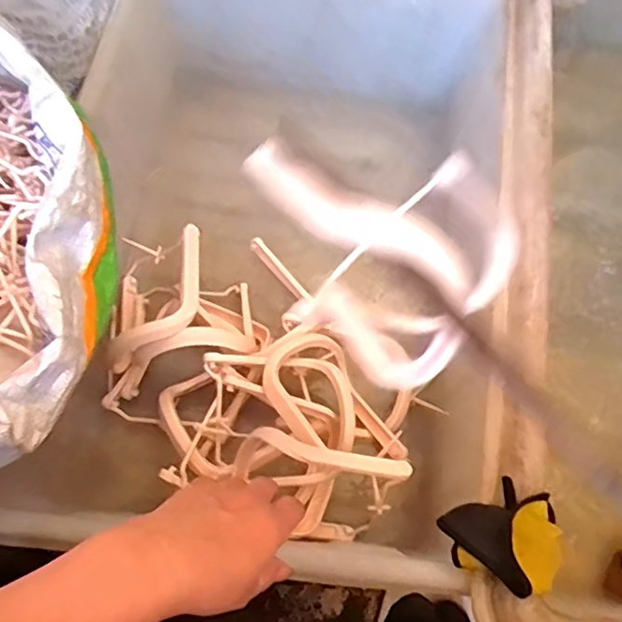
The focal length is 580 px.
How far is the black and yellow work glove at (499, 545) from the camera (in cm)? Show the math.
Edges: (439, 529), (561, 529)
Real size ≈ 11.7 cm
Size in pixels = 561 − 439 = 122 px
Depth = focal length × real size / size in pixels = 580 × 11.7 / 122 = 55.6 cm
